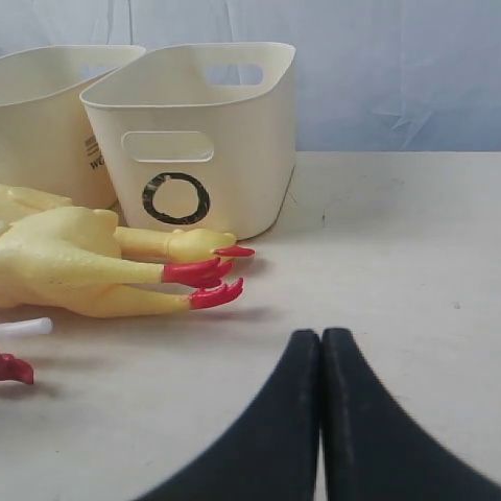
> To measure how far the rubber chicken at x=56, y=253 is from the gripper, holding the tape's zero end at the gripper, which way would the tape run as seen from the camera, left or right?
Left.
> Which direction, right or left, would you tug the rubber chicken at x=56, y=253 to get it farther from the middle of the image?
Left.
